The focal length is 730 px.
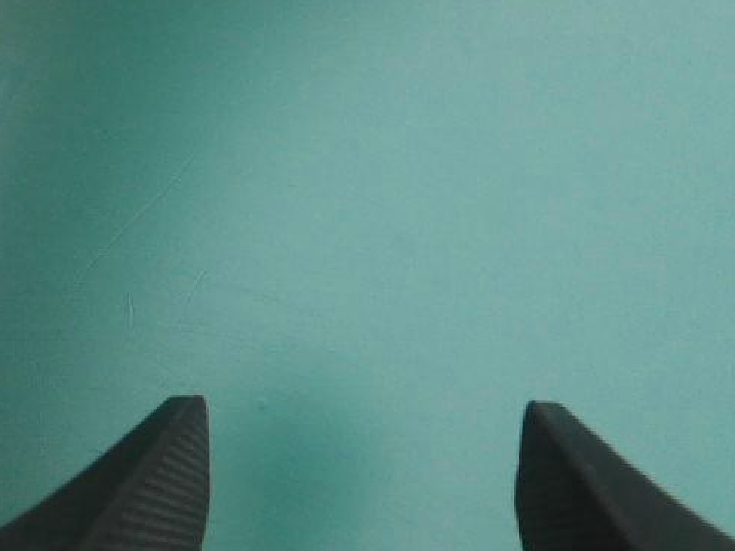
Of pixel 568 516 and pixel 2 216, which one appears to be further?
pixel 2 216

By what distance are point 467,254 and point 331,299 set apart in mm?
71

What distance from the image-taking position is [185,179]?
34.9cm

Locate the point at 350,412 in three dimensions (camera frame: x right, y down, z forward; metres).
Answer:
(-0.008, 0.063, 0.338)

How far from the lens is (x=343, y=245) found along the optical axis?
352 mm

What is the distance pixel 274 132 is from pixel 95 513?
0.960 ft

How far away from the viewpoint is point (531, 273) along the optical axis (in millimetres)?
361

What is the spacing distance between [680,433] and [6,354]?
31.2cm

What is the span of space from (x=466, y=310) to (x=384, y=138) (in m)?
0.095

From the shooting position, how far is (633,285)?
1.201 feet

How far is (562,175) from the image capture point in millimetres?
373

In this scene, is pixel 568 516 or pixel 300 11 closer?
pixel 568 516

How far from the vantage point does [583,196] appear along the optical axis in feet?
1.220

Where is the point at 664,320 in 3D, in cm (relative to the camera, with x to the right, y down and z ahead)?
(14.6, 2.2, 36.5)

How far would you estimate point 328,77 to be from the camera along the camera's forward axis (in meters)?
0.367

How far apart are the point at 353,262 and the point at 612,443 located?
5.86 inches

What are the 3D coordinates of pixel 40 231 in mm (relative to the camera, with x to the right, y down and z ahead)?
(-150, -20, 336)

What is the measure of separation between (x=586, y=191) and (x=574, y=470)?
0.971 ft

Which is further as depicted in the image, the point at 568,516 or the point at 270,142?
the point at 270,142

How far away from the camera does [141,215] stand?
0.343m

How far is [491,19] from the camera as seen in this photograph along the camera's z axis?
1.261 feet
